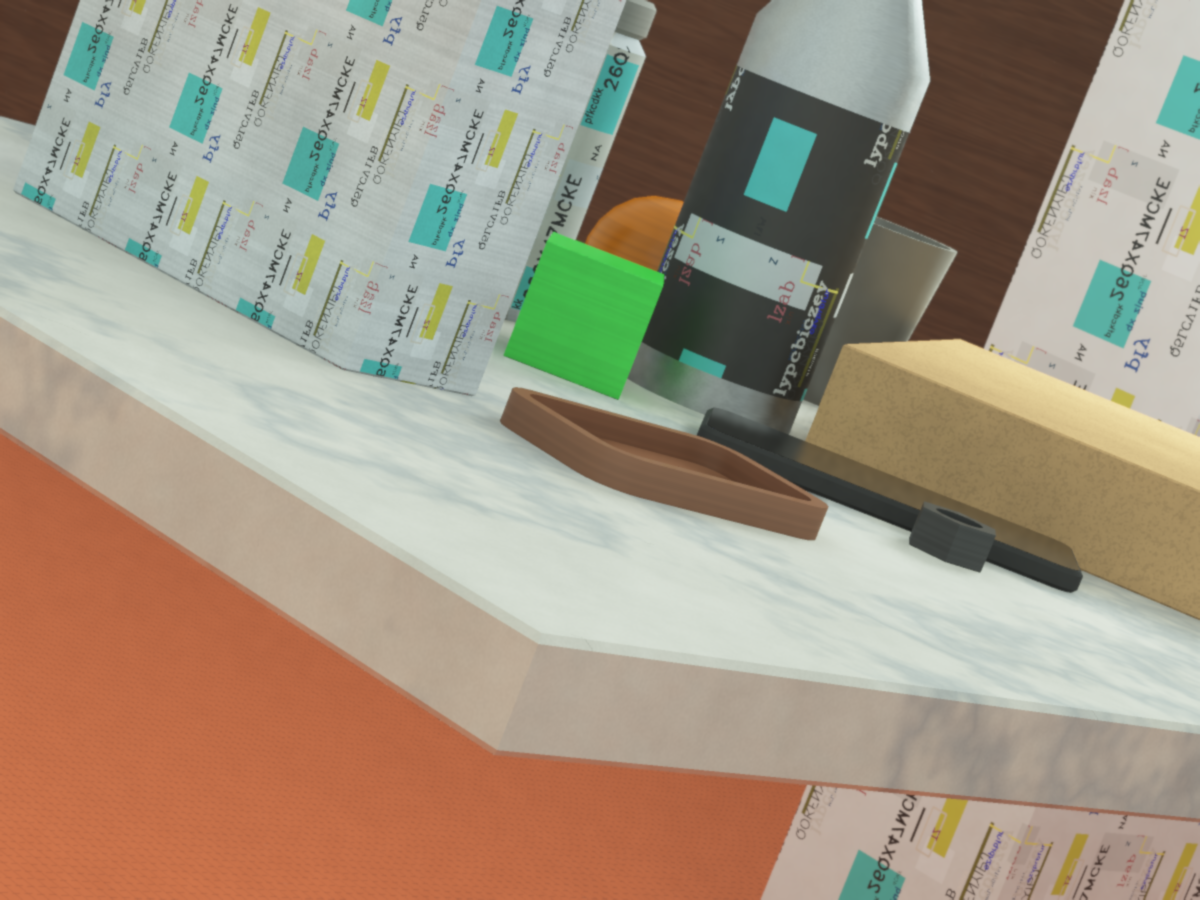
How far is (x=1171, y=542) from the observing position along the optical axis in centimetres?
115.5

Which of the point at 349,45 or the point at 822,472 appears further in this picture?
the point at 822,472

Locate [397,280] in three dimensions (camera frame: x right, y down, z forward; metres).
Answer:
(-0.062, -0.052, 0.972)

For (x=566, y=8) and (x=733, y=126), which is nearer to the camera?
(x=566, y=8)

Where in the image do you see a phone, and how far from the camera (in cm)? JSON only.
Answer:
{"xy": [887, 495], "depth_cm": 109.9}

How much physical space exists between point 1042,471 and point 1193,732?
253 mm

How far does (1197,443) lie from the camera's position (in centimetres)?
135.7

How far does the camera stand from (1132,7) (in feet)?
8.511

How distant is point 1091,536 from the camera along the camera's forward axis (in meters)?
1.163

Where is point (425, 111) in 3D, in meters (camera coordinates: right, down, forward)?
(-0.052, -0.102, 0.961)

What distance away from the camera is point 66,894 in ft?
7.962

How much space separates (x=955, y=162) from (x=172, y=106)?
121.39 inches

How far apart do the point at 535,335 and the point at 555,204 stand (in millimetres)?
108

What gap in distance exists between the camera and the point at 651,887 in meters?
3.048

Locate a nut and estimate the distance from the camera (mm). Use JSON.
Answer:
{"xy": [952, 537], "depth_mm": 1055}

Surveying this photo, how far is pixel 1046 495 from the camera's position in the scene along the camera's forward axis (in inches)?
45.96

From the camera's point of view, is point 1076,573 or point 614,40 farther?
point 614,40

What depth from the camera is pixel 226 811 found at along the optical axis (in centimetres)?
277.8

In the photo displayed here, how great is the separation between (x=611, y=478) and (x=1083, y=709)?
0.157 meters
